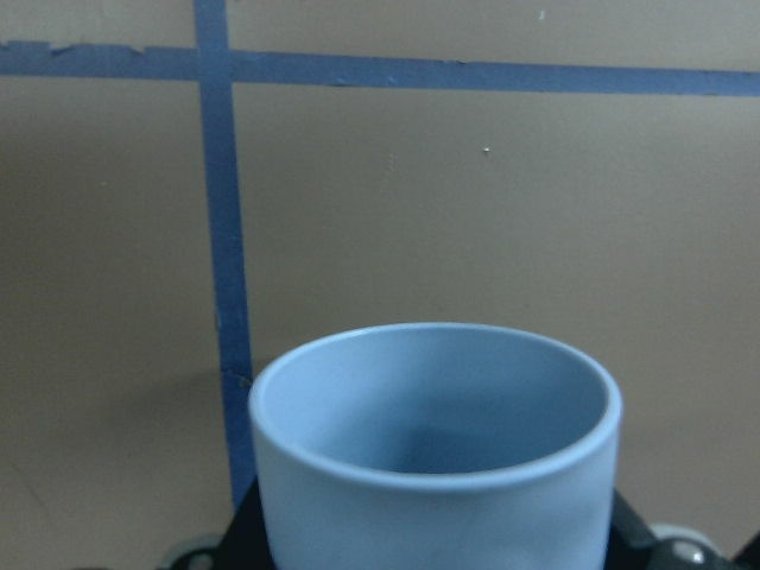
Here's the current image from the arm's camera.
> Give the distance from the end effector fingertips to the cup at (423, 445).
11 mm
